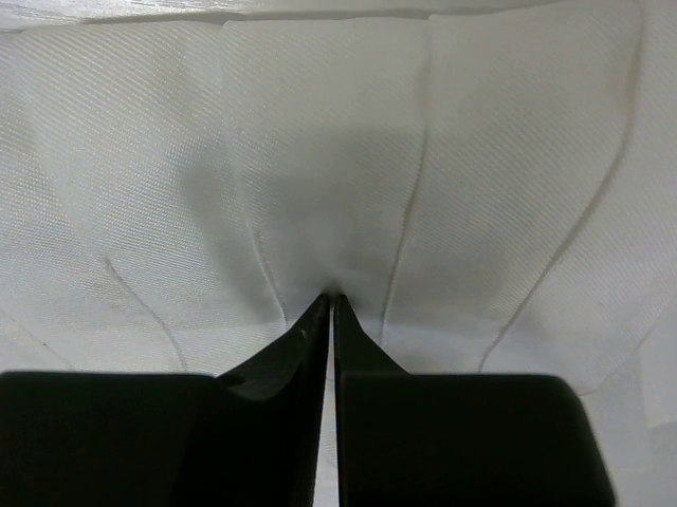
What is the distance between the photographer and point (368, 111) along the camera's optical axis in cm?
11.0

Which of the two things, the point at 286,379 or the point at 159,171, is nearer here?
the point at 286,379

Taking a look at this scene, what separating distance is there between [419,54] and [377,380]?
0.092 meters

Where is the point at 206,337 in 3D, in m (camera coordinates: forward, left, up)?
(0.163, 0.056, -0.034)

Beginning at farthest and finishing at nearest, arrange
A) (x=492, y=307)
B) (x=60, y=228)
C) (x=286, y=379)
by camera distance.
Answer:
1. (x=492, y=307)
2. (x=60, y=228)
3. (x=286, y=379)

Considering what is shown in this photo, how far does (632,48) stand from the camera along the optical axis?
0.102 m

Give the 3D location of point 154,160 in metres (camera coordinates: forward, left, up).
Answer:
(0.117, 0.055, 0.026)

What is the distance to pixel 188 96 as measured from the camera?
108 mm

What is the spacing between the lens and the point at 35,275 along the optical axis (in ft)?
0.454

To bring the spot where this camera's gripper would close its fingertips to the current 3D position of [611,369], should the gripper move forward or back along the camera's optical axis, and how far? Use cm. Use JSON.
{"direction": "forward", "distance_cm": 2.4}

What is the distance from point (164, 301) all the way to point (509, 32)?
137 mm

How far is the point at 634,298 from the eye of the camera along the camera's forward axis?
14.7cm

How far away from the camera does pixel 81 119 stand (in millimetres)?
110

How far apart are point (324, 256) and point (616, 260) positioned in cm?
9.7

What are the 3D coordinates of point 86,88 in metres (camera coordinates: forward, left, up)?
(0.106, 0.068, 0.042)

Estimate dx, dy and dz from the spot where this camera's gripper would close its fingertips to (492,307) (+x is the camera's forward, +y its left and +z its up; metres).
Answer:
(0.001, -0.058, -0.002)

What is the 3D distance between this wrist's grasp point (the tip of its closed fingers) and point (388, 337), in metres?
0.029

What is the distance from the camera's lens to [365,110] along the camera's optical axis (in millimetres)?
110

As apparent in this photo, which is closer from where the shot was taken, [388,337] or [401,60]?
[401,60]

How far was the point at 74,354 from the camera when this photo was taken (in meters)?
0.163

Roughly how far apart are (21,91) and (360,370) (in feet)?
0.363

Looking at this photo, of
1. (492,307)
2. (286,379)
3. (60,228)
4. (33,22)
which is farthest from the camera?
(492,307)

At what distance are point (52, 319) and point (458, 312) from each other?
0.490 feet

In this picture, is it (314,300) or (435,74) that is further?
(314,300)

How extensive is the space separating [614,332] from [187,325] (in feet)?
0.537

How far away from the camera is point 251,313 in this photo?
0.156m

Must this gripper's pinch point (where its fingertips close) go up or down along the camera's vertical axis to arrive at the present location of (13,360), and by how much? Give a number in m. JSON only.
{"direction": "down", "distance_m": 0.025}
